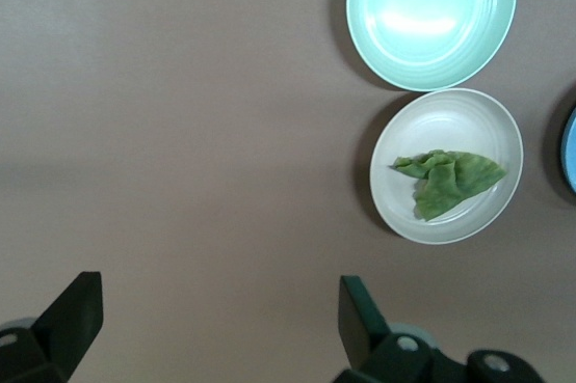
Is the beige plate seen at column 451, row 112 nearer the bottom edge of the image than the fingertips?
No.
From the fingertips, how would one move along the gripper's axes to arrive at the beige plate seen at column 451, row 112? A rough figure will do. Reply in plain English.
26 centimeters to the right, 7 centimeters up and 34 centimeters forward in the gripper frame.
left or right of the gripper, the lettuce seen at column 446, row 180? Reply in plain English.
Right, as far as I can tell.
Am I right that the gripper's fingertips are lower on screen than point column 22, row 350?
No.
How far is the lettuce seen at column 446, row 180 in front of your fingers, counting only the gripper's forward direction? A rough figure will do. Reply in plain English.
That'd be 33 centimeters.
